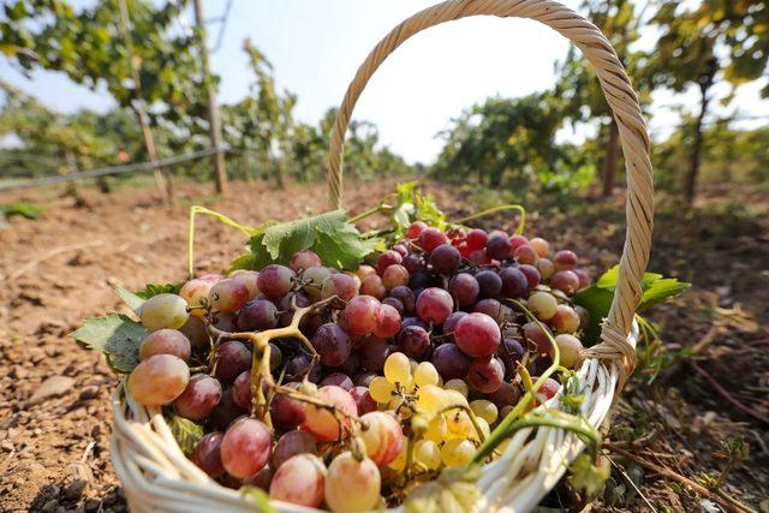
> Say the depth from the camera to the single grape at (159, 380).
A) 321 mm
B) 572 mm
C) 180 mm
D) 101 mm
C
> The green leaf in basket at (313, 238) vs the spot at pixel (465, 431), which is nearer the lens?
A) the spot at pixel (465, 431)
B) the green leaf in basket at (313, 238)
A
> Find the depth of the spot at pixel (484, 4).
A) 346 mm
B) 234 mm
B
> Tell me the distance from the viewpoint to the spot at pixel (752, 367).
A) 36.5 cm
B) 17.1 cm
A
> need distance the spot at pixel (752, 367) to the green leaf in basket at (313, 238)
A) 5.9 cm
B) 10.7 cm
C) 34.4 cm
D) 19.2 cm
C
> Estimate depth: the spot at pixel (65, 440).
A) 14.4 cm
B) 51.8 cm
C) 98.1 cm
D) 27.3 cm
D
